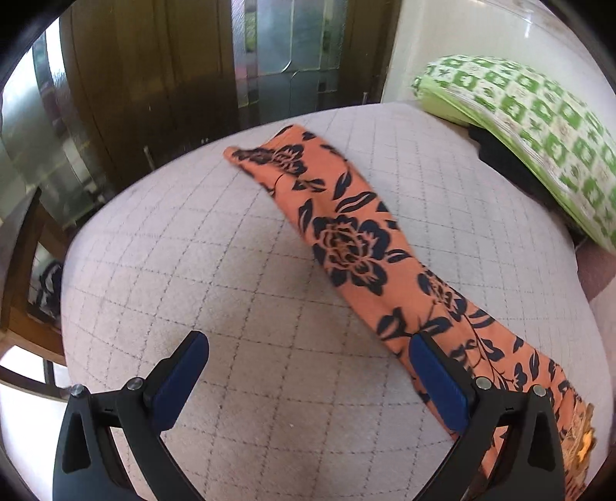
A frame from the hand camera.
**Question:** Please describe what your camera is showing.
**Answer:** An orange cloth with dark flowers lies across a pale quilted bed, with a green-and-white pillow at the upper right and two gripper fingers in the foreground.

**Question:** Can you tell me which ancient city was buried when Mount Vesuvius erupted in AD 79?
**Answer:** Pompeii was buried by that eruption.

**Question:** Along the viewing direction, how far away is the orange garment located at <347, 239> (cm)?
**Answer:** 19.5

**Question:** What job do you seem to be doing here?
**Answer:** Handling cloth on a bed

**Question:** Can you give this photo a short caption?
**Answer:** Floral cloth on a quilted bed

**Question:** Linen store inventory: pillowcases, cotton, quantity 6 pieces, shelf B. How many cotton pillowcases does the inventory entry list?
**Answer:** The entry lists 6 pieces.

